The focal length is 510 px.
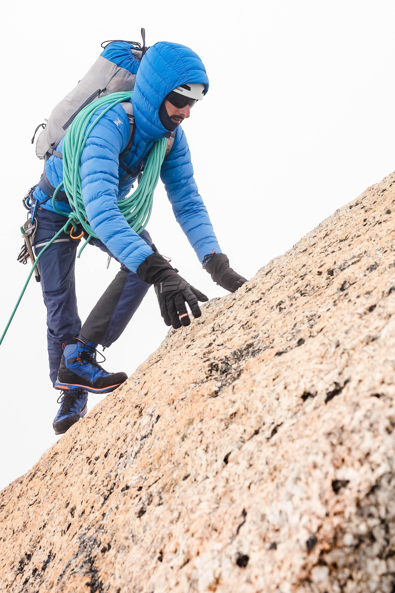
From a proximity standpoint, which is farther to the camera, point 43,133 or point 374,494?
point 43,133

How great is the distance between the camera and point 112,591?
6.70 ft

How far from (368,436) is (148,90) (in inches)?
161

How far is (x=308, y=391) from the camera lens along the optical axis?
6.52 feet

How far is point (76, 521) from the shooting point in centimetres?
266

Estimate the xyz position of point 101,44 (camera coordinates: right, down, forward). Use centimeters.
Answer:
(-114, -298, 584)

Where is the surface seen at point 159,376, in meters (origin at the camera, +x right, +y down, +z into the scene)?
(-0.24, 0.50, 3.30)

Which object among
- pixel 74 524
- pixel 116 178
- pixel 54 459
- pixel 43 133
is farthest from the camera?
pixel 43 133

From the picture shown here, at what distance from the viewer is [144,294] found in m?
5.29

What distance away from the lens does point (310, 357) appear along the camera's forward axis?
7.09ft

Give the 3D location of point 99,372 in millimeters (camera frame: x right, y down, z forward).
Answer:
(-960, 733, 5079)

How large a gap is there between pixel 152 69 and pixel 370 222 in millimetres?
2659

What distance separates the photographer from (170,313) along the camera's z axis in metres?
4.07

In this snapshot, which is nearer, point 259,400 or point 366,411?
point 366,411

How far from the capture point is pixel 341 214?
406 centimetres

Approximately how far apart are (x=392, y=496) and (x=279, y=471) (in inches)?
15.1

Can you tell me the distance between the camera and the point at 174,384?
9.59 ft

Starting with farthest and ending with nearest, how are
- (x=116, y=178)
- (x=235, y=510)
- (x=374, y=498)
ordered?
(x=116, y=178)
(x=235, y=510)
(x=374, y=498)

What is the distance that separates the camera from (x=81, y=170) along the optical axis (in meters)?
4.63

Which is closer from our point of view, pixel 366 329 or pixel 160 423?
pixel 366 329

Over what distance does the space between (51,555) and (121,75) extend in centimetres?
462

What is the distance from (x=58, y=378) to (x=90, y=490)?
2.68m

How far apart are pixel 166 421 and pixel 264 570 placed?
1175mm
